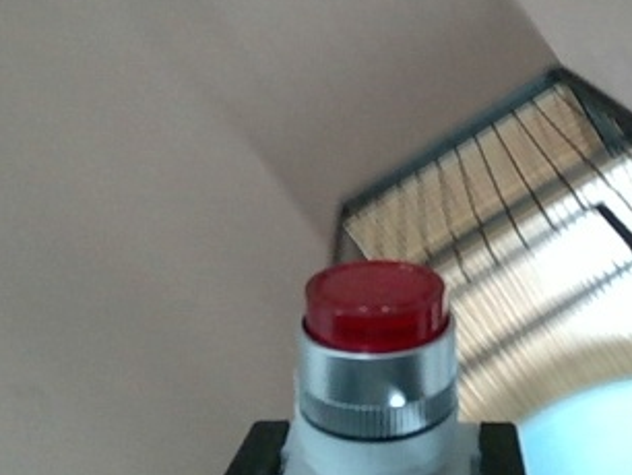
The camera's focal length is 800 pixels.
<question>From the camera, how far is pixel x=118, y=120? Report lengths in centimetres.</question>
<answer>48.3 cm.</answer>
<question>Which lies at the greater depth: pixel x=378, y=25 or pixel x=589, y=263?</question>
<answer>Pixel x=378, y=25.</answer>
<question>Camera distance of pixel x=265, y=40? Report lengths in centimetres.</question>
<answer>45.9 cm.</answer>
